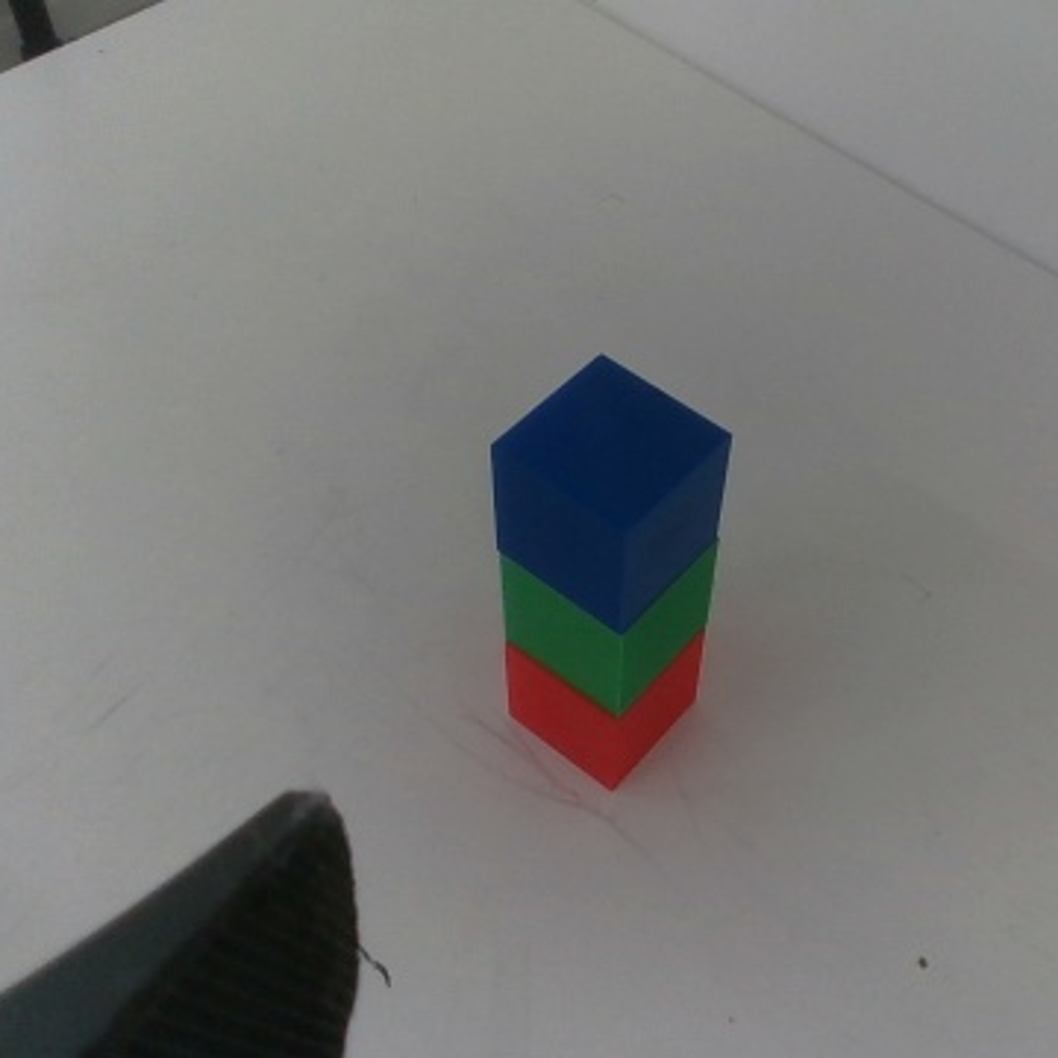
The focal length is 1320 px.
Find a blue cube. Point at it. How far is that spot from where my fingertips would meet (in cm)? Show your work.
Where the fingertips would meet: pixel (753, 894), depth: about 11.9 cm
Blue cube: pixel (609, 459), depth: about 36.6 cm
Ahead = object depth - fingertip depth = 36.6 - 11.9 = 24.7 cm
Right of the fingertips: about -2.4 cm
Down from the fingertips: about -5.3 cm
Distance = sqrt(ahead^2 + right^2 + down^2) = sqrt(24.7^2 + (-2.4)^2 + (-5.3)^2) = 25.4 cm
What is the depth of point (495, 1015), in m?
0.421
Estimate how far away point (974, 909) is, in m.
0.457
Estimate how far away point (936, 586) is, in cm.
54.3
